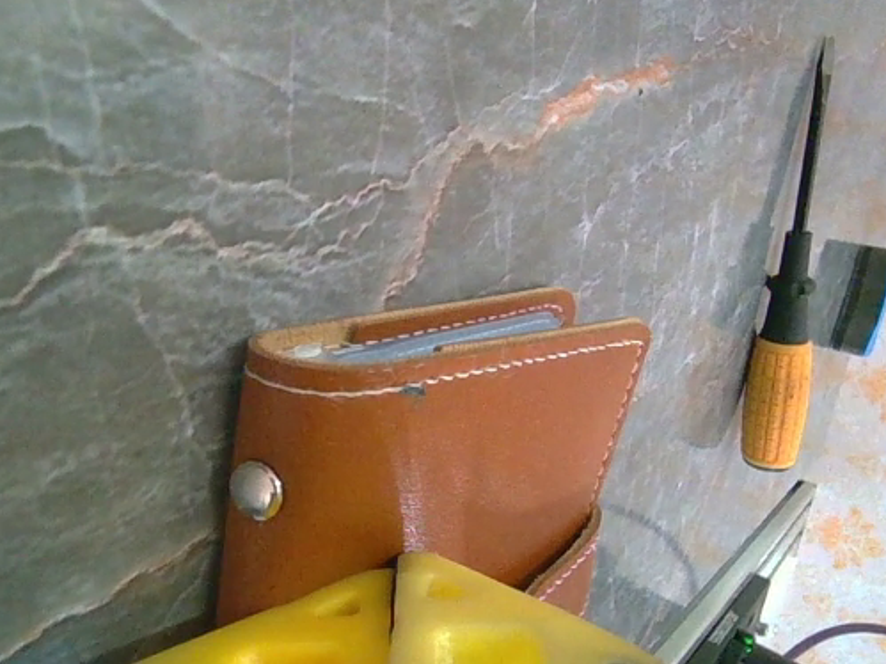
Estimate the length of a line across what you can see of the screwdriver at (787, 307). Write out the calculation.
True size ≈ 15.8 cm
Opposite edges: (767, 469), (821, 43)
Size in the image = sqrt((821 - 767)^2 + (469 - 43)^2) = 429 px
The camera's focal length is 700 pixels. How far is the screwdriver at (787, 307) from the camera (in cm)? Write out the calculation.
Distance from the camera = focal length * true size / size in the image = 700 * 15.8 / 429 = 25.8 cm
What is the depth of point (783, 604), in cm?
65.5
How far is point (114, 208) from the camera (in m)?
0.062
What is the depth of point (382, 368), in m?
0.076
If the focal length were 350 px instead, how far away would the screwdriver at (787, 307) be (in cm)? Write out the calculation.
Distance from the camera = focal length * true size / size in the image = 350 * 15.8 / 429 = 12.9 cm
